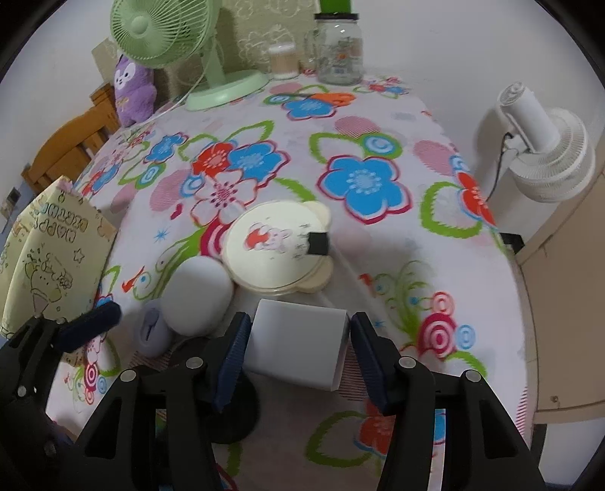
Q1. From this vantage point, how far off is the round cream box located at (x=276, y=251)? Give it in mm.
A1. 151 mm

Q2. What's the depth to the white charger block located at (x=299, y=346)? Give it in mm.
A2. 99 mm

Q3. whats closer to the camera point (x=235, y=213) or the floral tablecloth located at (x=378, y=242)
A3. the floral tablecloth located at (x=378, y=242)

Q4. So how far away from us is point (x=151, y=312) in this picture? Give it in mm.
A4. 137 mm

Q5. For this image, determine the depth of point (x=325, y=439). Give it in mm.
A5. 100 mm

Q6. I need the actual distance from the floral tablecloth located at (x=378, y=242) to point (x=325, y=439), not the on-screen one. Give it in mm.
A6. 132 mm

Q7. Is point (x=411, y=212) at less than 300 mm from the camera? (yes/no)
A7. yes

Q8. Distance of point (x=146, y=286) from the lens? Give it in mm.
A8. 161 mm

